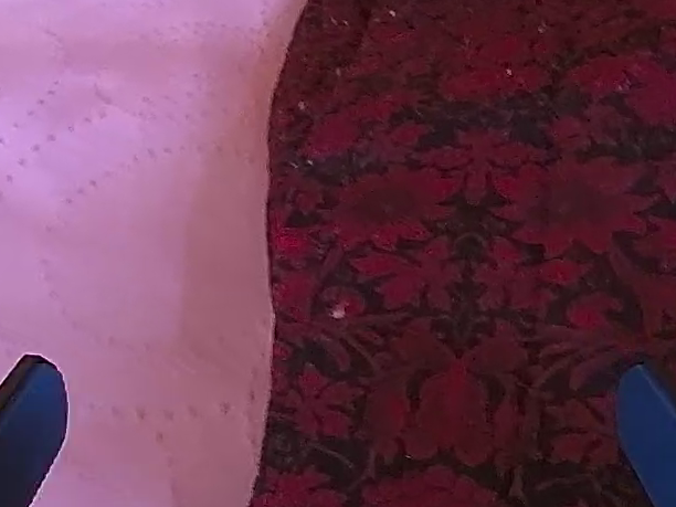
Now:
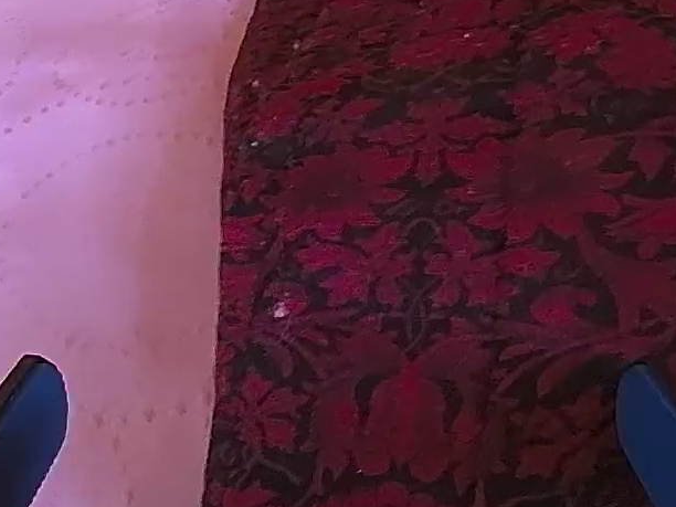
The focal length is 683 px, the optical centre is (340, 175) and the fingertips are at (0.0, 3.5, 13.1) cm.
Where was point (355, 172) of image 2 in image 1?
[407, 191]
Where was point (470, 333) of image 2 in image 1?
[511, 335]
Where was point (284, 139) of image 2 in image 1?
[339, 159]
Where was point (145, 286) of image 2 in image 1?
[188, 292]
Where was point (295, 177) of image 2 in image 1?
[350, 193]
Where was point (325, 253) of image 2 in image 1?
[380, 262]
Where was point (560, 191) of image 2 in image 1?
[593, 212]
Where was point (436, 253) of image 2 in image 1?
[483, 263]
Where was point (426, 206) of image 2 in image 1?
[474, 222]
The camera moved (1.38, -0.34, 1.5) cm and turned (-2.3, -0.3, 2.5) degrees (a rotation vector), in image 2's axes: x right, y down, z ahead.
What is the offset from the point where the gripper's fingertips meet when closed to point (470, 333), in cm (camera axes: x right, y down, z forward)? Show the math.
Match in image 1: (511, 335)
Lens distortion: small
With the camera's turn undone = (511, 335) rotated by (2.3, 0.3, -2.5) degrees = (520, 299)
Parallax in x = 520 − 470 = 50 px
Pixels from centre = 520 − 340 = 180 px
Depth = (focal length × move right − pixels from centre × move ahead) / parallax = (683 × 1.38 − 180 × 1.5) / 50 = (942.54 − 270) / 50 = 672.54 / 50 = 13.5 cm
Right of the camera = (x − centre x) × depth / focal length = (470 − 340) × 13.5 / 683 = 2.6 cm
Down from the camera = (y − centre y) × depth / focal length = (333 − 175) × 13.5 / 683 = 3.1 cm
Offset = (right, down, depth) − fingertips = (2.6, 3.1, 13.5) − (0.0, 3.5, 13.1) = (2.6, -0.4, 0.4) cm
Would the fingertips close on that exact spot? maybe
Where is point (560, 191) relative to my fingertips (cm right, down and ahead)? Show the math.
Match in image 1: (593, 212)
Lens distortion: too large to triangulate
Depth by eye ≈ 14.4 cm
Right of the camera ≈ 4.8 cm
Down from the camera ≈ 0.4 cm
Offset = (right, down, depth) − fingertips = (4.8, 0.4, 14.4) − (0.0, 3.5, 13.1) = (4.8, -3.1, 1.3) cm
Would the fingertips close on that exact spot? no
